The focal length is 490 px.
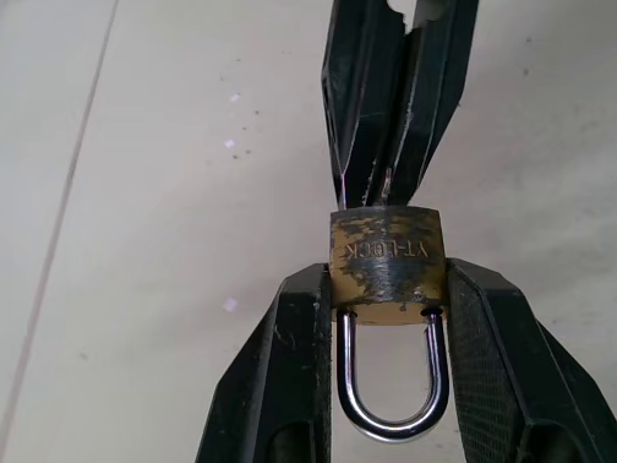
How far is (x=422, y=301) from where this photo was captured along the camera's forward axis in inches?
3.55

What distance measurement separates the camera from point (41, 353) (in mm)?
205

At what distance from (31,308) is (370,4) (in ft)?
0.662

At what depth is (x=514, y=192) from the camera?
0.165m

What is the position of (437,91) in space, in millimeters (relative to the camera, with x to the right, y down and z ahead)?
(26, -29, 97)

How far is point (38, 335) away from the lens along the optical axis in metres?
0.212

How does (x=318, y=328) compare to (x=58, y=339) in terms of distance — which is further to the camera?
(x=58, y=339)

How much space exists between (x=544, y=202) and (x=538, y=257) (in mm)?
22

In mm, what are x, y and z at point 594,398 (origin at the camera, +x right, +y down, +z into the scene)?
(37, 22, 59)

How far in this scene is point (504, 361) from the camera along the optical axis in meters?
0.063

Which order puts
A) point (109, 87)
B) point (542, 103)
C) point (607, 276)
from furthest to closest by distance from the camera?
1. point (109, 87)
2. point (542, 103)
3. point (607, 276)

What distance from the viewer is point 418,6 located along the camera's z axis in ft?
0.349

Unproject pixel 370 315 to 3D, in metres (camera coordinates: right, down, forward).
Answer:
(0.013, 0.017, 0.097)

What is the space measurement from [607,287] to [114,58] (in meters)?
0.319

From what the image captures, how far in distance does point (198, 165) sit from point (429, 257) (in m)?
0.165

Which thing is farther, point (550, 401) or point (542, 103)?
point (542, 103)

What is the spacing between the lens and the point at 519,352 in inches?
2.53

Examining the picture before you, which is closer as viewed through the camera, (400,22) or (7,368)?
(400,22)

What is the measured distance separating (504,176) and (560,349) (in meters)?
0.114

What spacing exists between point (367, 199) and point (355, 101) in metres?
0.022

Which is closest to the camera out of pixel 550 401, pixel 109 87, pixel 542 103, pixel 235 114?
pixel 550 401

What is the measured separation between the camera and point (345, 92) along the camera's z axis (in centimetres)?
9.7

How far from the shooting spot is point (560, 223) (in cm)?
15.3
